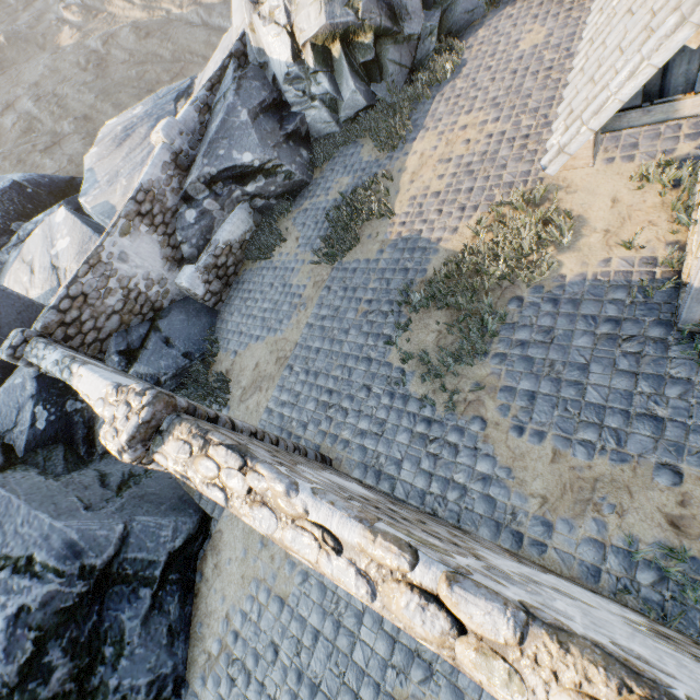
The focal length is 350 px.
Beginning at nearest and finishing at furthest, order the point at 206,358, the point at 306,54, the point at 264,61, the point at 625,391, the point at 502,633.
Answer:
1. the point at 502,633
2. the point at 625,391
3. the point at 206,358
4. the point at 306,54
5. the point at 264,61

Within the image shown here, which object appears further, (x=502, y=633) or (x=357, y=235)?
(x=357, y=235)

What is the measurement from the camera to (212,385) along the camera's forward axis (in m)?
8.30

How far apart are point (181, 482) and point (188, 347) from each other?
3.32 metres

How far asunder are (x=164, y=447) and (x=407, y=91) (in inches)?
424

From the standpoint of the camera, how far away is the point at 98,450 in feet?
26.4

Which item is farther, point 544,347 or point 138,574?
point 138,574

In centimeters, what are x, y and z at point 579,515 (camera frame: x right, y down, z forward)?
(258, 186, 393)

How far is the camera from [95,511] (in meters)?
5.76

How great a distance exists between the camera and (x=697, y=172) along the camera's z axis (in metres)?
4.88

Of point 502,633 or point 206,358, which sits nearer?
point 502,633

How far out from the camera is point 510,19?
29.6 feet

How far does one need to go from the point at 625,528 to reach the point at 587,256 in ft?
12.0

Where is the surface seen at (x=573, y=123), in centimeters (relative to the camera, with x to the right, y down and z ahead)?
(154, -156, 241)

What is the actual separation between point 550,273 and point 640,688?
5.15 m

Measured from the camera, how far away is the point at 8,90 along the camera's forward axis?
127ft

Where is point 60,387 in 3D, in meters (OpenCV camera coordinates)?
(-6.94, 0.90, 8.39)

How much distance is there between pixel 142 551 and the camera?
571 cm

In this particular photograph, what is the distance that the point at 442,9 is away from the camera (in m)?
9.80

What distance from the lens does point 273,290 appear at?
8953 millimetres

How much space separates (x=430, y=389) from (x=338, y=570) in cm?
375

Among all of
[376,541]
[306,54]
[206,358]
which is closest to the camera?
[376,541]

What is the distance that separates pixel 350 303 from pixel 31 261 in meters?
11.3
